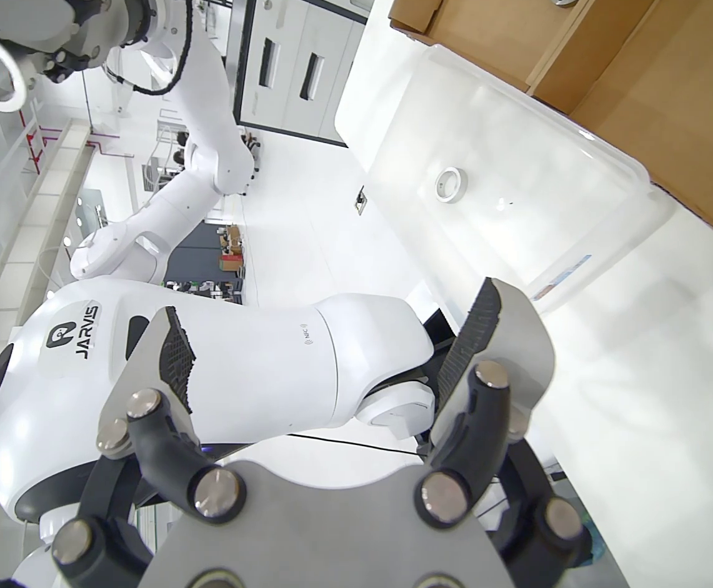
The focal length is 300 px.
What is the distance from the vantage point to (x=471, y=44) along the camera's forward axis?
1.309 feet

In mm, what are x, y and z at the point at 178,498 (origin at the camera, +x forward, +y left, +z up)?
(56, 36, -41)

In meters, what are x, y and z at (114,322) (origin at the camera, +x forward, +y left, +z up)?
(0.326, 0.286, -0.034)

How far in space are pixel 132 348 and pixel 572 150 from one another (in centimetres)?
53.0

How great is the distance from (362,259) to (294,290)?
1199 millimetres

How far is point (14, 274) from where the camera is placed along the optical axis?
3470mm

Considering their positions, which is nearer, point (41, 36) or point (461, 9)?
point (41, 36)

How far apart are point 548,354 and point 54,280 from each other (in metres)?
5.914

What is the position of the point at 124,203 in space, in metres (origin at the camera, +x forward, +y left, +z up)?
(4.858, 4.121, 1.591)

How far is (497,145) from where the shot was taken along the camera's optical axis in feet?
1.246

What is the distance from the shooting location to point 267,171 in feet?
12.722

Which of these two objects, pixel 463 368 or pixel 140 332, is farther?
pixel 140 332

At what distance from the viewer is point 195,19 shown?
29.7cm

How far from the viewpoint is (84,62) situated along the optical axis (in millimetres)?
198

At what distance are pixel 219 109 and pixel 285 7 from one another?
552mm

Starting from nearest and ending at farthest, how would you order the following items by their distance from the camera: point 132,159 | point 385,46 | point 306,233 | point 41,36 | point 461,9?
1. point 41,36
2. point 461,9
3. point 385,46
4. point 306,233
5. point 132,159

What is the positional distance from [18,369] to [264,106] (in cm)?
86.6

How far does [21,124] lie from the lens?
3684 millimetres

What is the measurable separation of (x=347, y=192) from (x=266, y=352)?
182.3 cm

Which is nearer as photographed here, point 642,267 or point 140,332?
point 642,267

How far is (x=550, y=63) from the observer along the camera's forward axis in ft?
0.845

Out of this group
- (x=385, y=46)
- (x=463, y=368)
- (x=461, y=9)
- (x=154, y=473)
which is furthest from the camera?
(x=385, y=46)

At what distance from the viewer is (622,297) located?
0.912ft
